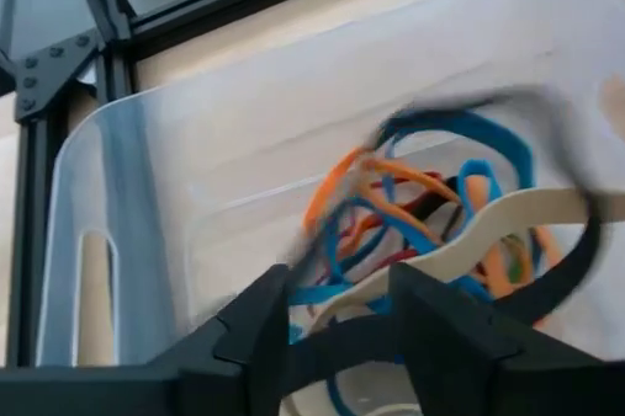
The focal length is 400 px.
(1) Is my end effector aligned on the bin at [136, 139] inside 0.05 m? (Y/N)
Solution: N
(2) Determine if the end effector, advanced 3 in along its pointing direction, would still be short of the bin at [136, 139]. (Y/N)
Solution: Y
